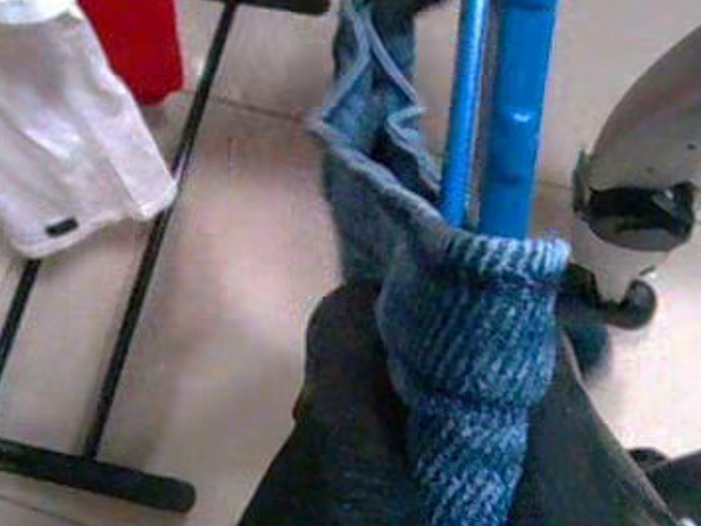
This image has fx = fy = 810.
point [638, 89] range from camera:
0.568 m
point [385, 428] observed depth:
0.065 m
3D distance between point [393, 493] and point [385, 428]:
0.006 m
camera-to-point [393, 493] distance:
0.061 m
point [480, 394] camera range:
0.060 m
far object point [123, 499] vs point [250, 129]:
Point [250, 129]
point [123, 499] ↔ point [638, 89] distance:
0.672 m
